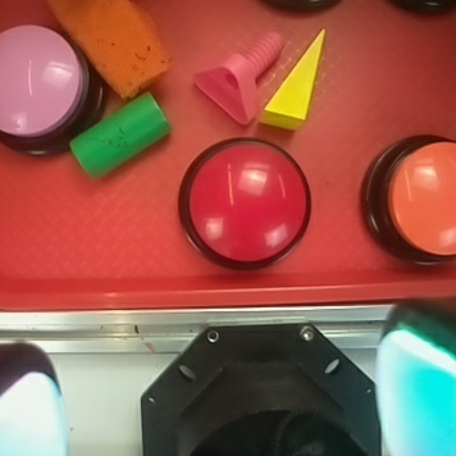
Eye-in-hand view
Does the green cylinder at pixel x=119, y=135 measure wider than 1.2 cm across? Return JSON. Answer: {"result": true}
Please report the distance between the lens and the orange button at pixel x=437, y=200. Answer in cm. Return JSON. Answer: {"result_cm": 25.9}
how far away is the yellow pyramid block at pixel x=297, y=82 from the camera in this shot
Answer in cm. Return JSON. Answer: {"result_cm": 26.0}
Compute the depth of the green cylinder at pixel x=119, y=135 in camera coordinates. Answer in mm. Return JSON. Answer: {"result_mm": 266}
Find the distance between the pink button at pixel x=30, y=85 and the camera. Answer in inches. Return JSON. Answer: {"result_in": 10.2}
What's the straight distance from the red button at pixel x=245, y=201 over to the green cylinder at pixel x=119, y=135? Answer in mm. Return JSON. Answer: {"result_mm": 90}
